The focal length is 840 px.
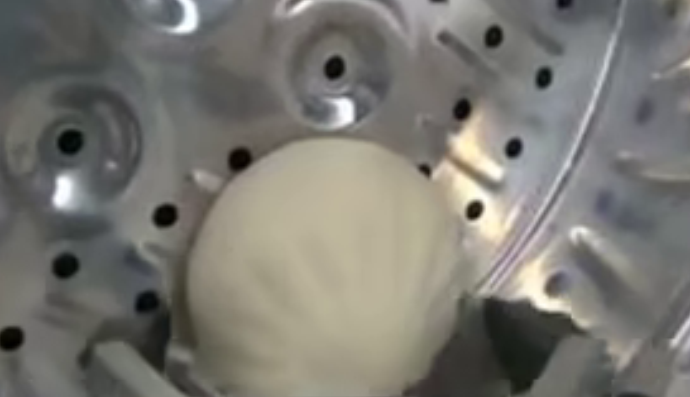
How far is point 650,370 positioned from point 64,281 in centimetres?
14.0

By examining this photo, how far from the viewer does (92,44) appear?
7.66 inches

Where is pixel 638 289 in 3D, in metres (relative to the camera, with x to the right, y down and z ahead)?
(0.089, 0.027, 0.262)

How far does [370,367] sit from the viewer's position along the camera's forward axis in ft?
0.754

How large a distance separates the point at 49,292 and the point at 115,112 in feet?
0.163

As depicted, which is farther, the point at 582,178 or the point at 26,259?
the point at 582,178

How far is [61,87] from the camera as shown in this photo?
195 mm

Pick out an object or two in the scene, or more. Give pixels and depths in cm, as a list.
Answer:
- bun (319, 271): 23.0 cm

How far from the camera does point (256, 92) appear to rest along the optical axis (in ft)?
0.713

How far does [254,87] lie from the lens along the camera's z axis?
8.53 inches

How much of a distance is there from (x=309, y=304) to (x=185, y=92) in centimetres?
6.7

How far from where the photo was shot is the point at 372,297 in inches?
9.12

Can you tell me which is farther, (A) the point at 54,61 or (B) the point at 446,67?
(B) the point at 446,67

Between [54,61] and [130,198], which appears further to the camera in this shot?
[130,198]

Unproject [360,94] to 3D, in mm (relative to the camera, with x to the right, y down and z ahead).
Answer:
(4, -29, 230)

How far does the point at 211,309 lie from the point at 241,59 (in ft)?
0.231

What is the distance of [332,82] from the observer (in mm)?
225

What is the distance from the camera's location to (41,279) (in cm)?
20.9
